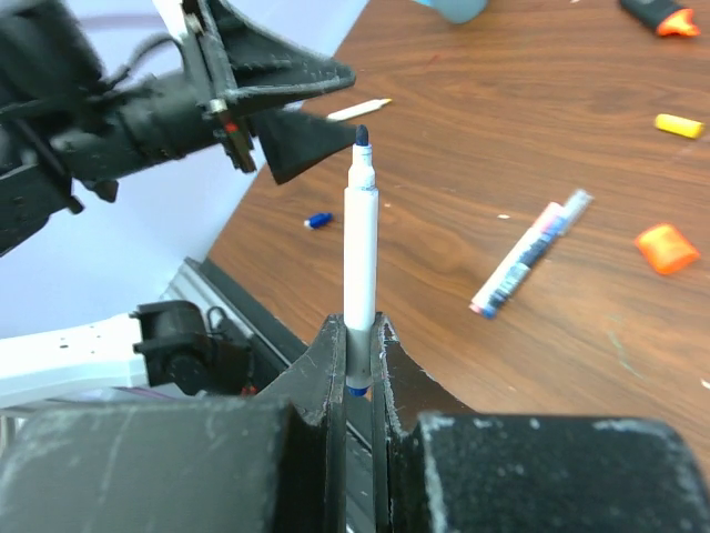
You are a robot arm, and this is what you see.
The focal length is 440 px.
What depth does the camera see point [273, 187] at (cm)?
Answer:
69.6 centimetres
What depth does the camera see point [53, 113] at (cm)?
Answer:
28.8 centimetres
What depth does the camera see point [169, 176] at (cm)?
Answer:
68.9 centimetres
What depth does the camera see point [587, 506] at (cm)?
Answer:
3.0 centimetres
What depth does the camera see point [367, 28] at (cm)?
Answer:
71.8 centimetres
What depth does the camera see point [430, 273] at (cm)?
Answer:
45.6 centimetres
